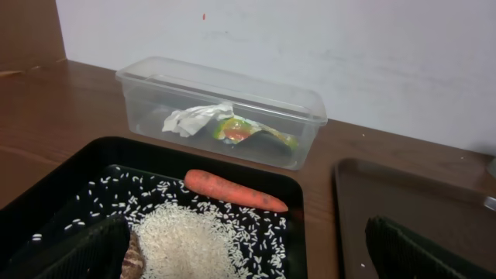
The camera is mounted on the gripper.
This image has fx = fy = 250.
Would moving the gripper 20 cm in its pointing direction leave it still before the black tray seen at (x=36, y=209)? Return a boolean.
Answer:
False
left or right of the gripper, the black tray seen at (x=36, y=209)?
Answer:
Left.
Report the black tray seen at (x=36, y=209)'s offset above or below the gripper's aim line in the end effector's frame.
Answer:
Down by 9.5 cm.
